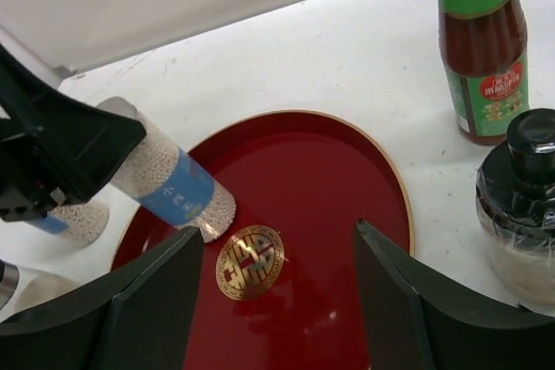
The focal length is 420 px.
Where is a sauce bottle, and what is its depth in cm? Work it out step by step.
Position in the image: (482, 25)
Opposite edges: (440, 33), (525, 27)
Size in the image = sqrt((525 - 440)^2 + (33 - 27)^2) = 85 px
Physical size ≈ 4.8 cm
Depth = focal length * physical size / size in the image = 420 * 4.8 / 85 = 23.7 cm
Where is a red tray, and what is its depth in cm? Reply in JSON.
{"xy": [275, 361], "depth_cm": 31.6}
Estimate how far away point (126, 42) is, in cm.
74.3
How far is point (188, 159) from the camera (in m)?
0.35
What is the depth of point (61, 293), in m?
0.42
